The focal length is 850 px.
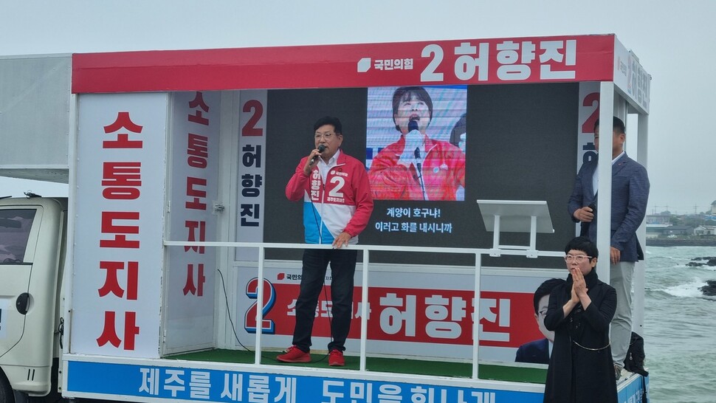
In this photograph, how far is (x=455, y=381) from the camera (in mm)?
5375

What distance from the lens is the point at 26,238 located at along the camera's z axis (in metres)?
6.46

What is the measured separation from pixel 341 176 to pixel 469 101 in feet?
4.22

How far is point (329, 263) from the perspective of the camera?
21.6 ft

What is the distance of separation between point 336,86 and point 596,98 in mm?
2111

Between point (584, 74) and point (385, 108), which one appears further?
point (385, 108)

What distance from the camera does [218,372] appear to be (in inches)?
229

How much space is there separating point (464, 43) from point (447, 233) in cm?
186

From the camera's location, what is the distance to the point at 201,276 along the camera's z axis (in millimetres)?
6855

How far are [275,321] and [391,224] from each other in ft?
4.15

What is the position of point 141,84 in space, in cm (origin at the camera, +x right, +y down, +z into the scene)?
(-157, -85, 617)

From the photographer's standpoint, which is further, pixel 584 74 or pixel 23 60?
pixel 23 60

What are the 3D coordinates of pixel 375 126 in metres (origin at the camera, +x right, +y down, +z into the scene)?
(0.14, -0.61, 6.96)

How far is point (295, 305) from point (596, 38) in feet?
10.1

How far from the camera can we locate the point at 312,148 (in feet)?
23.3

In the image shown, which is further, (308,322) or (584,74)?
(308,322)

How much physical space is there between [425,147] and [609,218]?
1985 millimetres

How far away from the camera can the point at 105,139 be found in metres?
6.27

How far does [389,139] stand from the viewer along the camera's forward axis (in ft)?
22.7

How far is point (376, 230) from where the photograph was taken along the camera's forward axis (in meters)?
7.00

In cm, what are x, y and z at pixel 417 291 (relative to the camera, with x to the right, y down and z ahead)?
(47, 72, 679)
